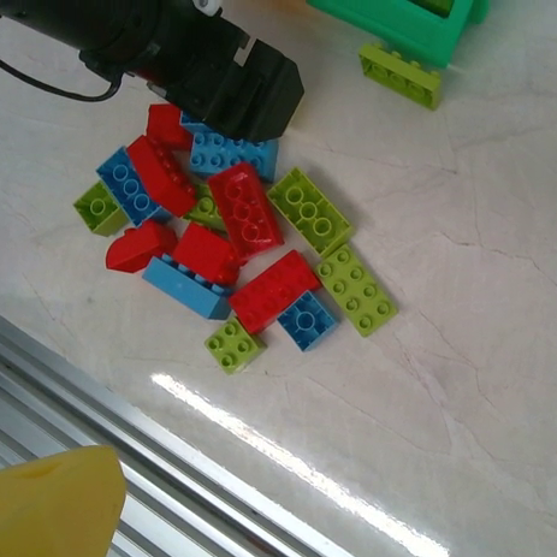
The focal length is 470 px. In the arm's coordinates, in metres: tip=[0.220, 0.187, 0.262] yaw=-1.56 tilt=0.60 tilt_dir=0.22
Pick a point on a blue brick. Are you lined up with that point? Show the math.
Blue brick: at (307, 319)
Where the gripper would land, going straight down: (404, 381)
Gap right in the image ≈ -0.068 m
Gap up in the image ≈ 0.046 m
Image right, in the arm's axes = (cos(yaw), sin(yaw)) = (cos(-1.56), sin(-1.56)) = (0.011, -1.000)
Image up, in the arm's axes = (-sin(yaw), cos(yaw)) = (1.000, 0.011)
Move = gap right * image right + gap up * image up = -0.068 * (0.011, -1.000) + 0.046 * (1.000, 0.011) = (0.045, 0.069) m
Goal = tip + move = (0.220, 0.187) + (0.045, 0.069) = (0.265, 0.256) m
Length of the move = sqrt(0.045^2 + 0.069^2) = 0.082 m
Lined up (within 0.02 m)? 0.082 >= 0.02, so no
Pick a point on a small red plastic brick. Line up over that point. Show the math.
Small red plastic brick: at (279, 285)
Where the gripper would land, going straight down: (404, 381)
Gap right in the image ≈ -0.087 m
Gap up in the image ≈ 0.071 m
Image right, in the arm's axes = (cos(yaw), sin(yaw)) = (cos(-1.56), sin(-1.56)) = (0.011, -1.000)
Image up, in the arm's axes = (-sin(yaw), cos(yaw)) = (1.000, 0.011)
Move = gap right * image right + gap up * image up = -0.087 * (0.011, -1.000) + 0.071 * (1.000, 0.011) = (0.070, 0.088) m
Goal = tip + move = (0.220, 0.187) + (0.070, 0.088) = (0.290, 0.275) m
Length of the move = sqrt(0.070^2 + 0.088^2) = 0.112 m
Lined up already (within 0.02 m)? 0.112 >= 0.02, so no
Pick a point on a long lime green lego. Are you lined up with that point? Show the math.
Long lime green lego: at (366, 303)
Where the gripper would land, going straight down: (404, 381)
Gap right in the image ≈ -0.025 m
Gap up in the image ≈ 0.056 m
Image right, in the arm's axes = (cos(yaw), sin(yaw)) = (cos(-1.56), sin(-1.56)) = (0.011, -1.000)
Image up, in the arm's axes = (-sin(yaw), cos(yaw)) = (1.000, 0.011)
Move = gap right * image right + gap up * image up = -0.025 * (0.011, -1.000) + 0.056 * (1.000, 0.011) = (0.056, 0.026) m
Goal = tip + move = (0.220, 0.187) + (0.056, 0.026) = (0.276, 0.213) m
Length of the move = sqrt(0.056^2 + 0.026^2) = 0.062 m
Lined up (within 0.02 m)? 0.062 >= 0.02, so no
